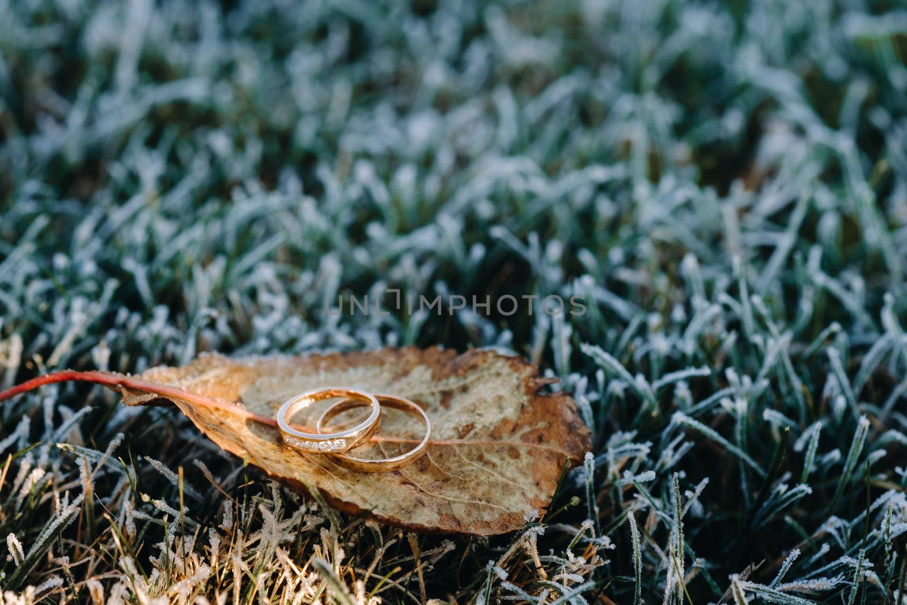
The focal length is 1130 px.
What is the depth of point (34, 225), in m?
0.269
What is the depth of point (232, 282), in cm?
26.3
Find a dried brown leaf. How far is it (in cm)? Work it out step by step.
Location: (461, 456)
Endpoints: (123, 391), (580, 456)
Size in the image = √((580 − 123)² + (456 − 391)²) = 462 px
Actual size ≈ 8.3 cm
Distance = focal length × actual size ÷ size in the image = 1130 × 8.3 ÷ 462 = 20.3 cm
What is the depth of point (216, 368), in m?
0.215
